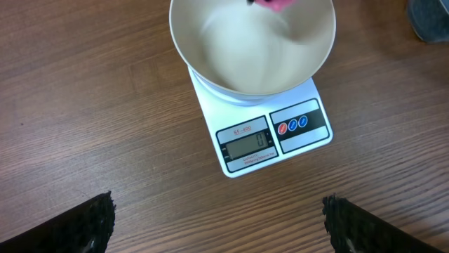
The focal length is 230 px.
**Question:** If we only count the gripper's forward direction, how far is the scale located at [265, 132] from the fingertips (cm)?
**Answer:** about 19 cm

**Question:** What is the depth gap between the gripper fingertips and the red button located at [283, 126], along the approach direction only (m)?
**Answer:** about 0.19 m

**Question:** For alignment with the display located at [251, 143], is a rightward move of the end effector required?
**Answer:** yes

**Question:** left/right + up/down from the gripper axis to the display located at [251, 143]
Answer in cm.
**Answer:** right by 3 cm and down by 7 cm

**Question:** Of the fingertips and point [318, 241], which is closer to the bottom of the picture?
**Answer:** point [318, 241]

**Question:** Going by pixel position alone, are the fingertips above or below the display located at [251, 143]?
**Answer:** below

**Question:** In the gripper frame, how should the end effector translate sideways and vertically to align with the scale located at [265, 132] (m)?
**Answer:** right by 0.05 m and down by 0.06 m

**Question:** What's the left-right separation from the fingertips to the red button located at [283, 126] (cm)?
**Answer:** right by 7 cm

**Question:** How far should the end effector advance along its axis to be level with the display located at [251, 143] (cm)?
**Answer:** about 18 cm

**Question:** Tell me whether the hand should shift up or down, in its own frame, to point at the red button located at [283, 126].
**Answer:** down

